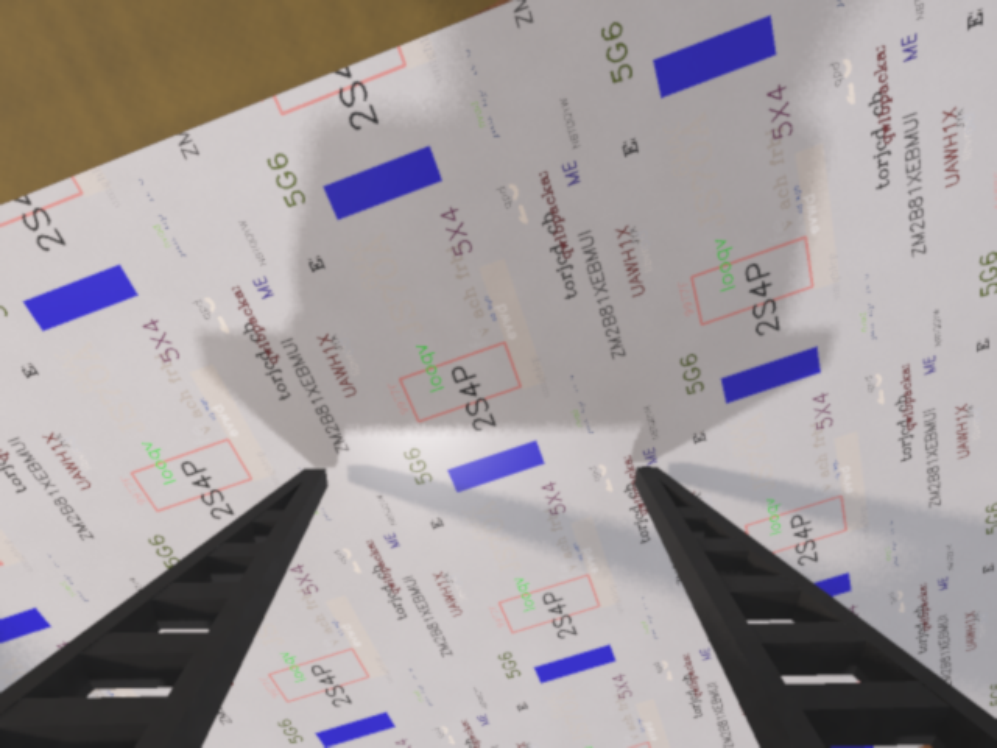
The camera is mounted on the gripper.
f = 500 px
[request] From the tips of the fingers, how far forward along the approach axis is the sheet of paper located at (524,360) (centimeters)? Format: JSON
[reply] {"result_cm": 0.6}
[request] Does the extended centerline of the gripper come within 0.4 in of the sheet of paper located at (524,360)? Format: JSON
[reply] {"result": false}
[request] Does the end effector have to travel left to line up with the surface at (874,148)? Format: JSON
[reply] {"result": false}
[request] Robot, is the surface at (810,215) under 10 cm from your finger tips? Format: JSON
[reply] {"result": true}
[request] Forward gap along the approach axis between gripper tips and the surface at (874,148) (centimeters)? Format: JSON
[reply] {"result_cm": 0.9}
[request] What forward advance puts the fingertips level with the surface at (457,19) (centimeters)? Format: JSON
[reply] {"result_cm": 0.9}
